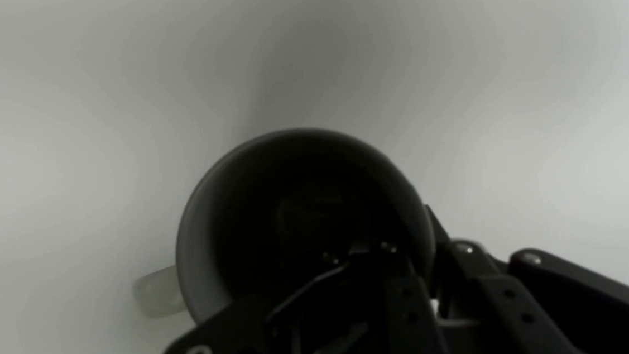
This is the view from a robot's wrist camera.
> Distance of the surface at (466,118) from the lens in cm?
25.5cm.
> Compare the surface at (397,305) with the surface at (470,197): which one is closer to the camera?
The surface at (397,305).
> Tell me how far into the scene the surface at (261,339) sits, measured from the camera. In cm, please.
9.1cm.
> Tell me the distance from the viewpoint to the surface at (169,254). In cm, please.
26.3cm.
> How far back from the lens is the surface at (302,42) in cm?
26.2cm.
